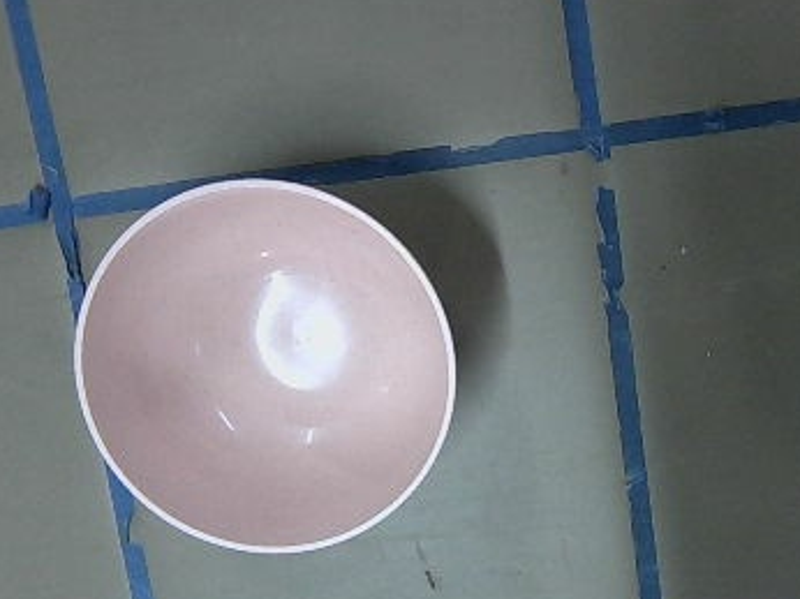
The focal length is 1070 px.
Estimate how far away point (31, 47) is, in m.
0.462
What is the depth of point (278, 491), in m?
0.458
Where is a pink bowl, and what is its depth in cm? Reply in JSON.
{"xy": [267, 350], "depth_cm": 47.6}
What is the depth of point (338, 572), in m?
0.505
